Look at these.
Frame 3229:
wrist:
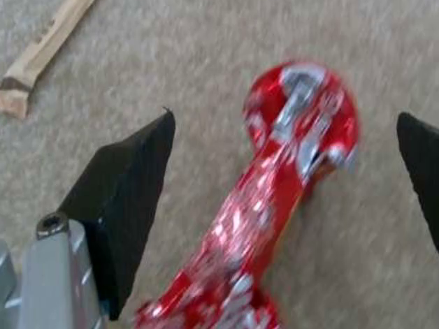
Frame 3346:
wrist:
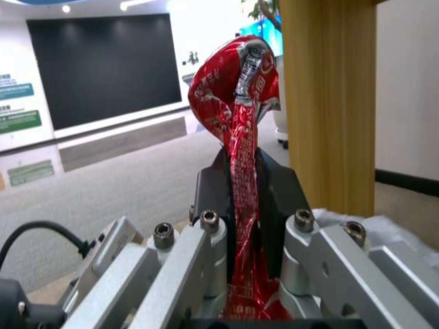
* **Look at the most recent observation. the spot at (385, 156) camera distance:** 107.1 cm
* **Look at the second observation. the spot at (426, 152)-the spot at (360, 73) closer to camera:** the spot at (360, 73)
